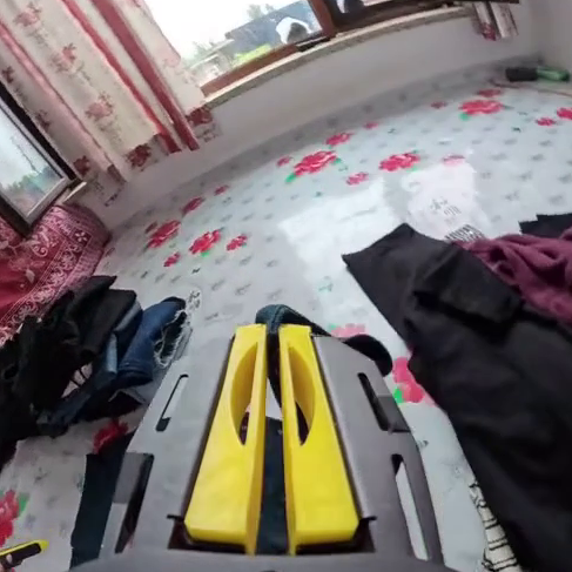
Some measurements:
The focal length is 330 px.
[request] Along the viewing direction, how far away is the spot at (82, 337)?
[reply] ~66.3 cm
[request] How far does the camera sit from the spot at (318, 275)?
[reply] ~89.1 cm
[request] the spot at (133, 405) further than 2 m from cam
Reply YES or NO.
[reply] NO
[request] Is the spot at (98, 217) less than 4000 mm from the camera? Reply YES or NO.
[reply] YES
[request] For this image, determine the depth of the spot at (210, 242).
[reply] ~128.9 cm
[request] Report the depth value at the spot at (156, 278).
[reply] ~127.0 cm
